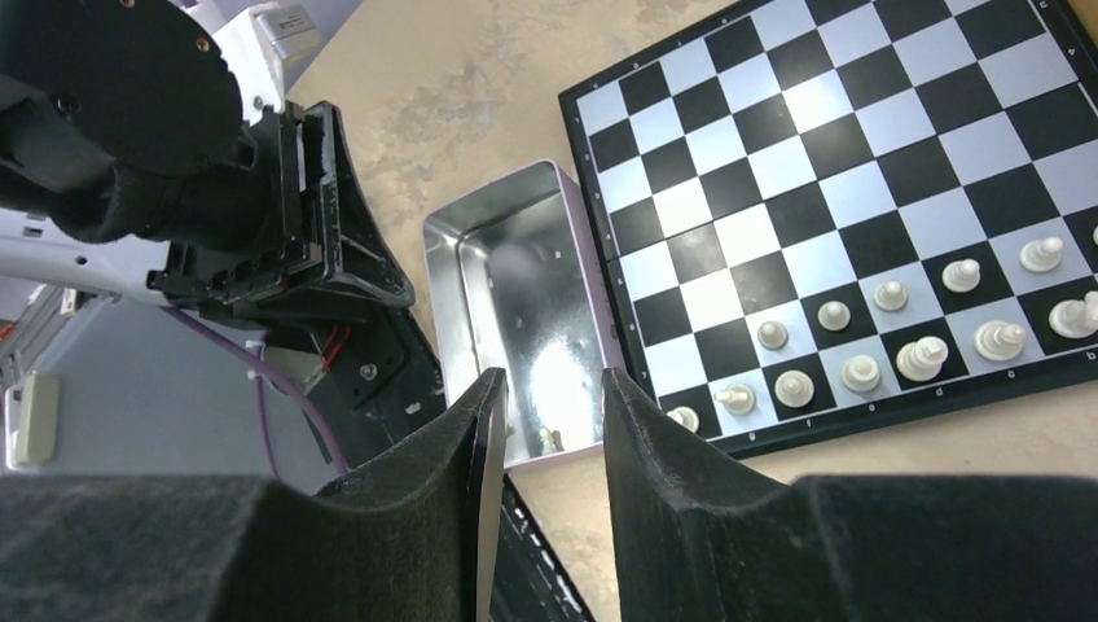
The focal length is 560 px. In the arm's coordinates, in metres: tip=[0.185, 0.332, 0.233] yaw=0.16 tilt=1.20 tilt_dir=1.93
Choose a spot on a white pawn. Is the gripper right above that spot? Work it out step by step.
White pawn: pixel (1042, 253)
Going straight down, the gripper lands at: (715, 427)
Gap right in the picture ~ 0.161 m
Gap up in the picture ~ 0.074 m
Picture right, in the arm's axes = (cos(yaw), sin(yaw)) = (cos(0.16), sin(0.16)) = (0.987, 0.159)
Picture up, in the arm's axes = (-sin(yaw), cos(yaw)) = (-0.159, 0.987)
Move = gap right * picture right + gap up * picture up = 0.161 * (0.987, 0.159) + 0.074 * (-0.159, 0.987) = (0.147, 0.099) m
New position = tip + move = (0.185, 0.332) + (0.147, 0.099) = (0.332, 0.431) m
Distance to move = sqrt(0.147**2 + 0.099**2) = 0.177 m
Lined up (within 0.02 m)? 0.177 >= 0.02, so no
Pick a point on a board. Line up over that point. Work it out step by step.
Board: pixel (833, 145)
Going straight down, the gripper lands at: (715, 427)
Gap right in the picture ~ 0.080 m
Gap up in the picture ~ 0.158 m
Picture right, in the arm's axes = (cos(yaw), sin(yaw)) = (cos(0.16), sin(0.16)) = (0.987, 0.159)
Picture up, in the arm's axes = (-sin(yaw), cos(yaw)) = (-0.159, 0.987)
Move = gap right * picture right + gap up * picture up = 0.080 * (0.987, 0.159) + 0.158 * (-0.159, 0.987) = (0.054, 0.169) m
New position = tip + move = (0.185, 0.332) + (0.054, 0.169) = (0.239, 0.501) m
Distance to move = sqrt(0.054**2 + 0.169**2) = 0.177 m
Lined up before moving (within 0.02 m)? 0.177 >= 0.02, so no
